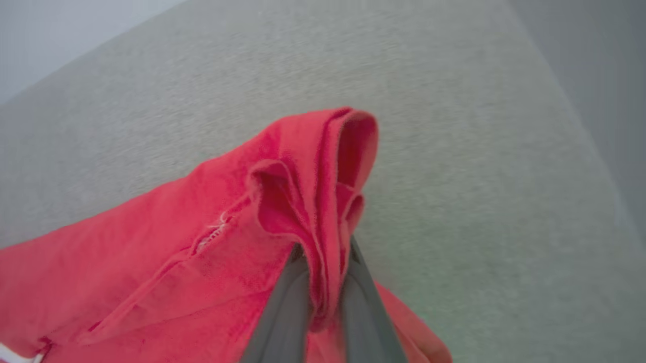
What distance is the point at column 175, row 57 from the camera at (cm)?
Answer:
25.0
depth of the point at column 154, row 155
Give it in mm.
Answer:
214
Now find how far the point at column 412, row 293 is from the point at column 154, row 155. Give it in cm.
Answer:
23.1
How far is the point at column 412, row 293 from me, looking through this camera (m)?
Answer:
0.157
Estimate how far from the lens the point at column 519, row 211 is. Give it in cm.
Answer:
15.8
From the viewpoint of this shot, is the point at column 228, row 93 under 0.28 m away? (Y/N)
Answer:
Y
